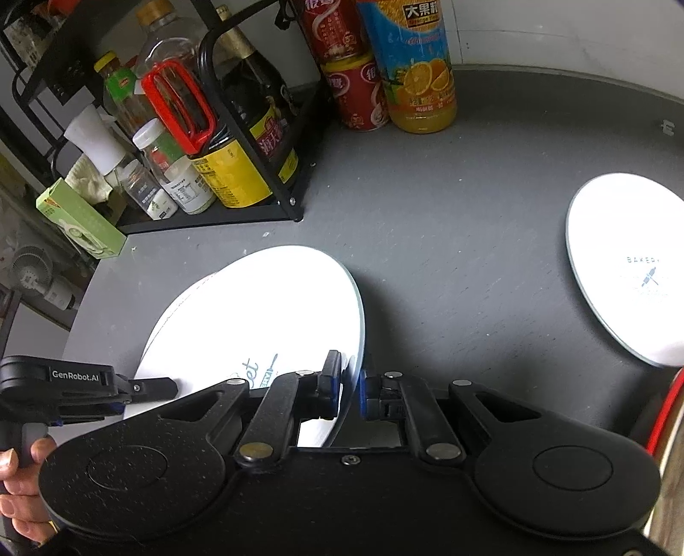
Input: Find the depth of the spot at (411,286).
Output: 9.4 inches.
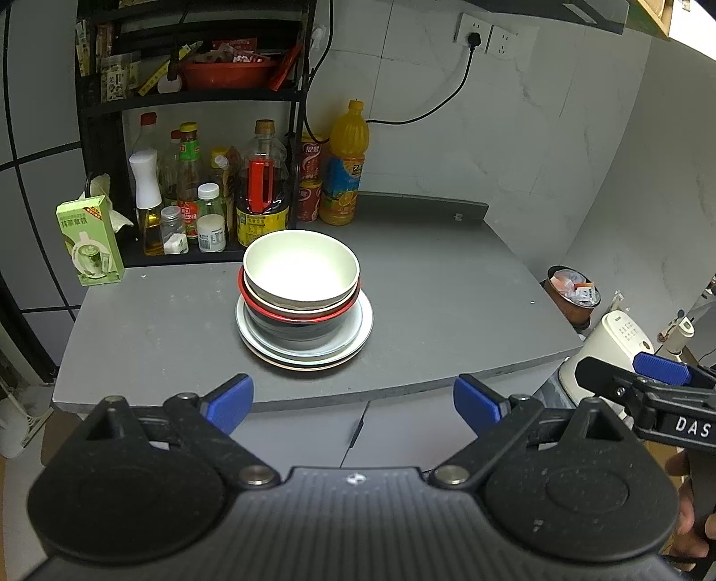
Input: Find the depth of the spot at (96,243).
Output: 17.2 inches.
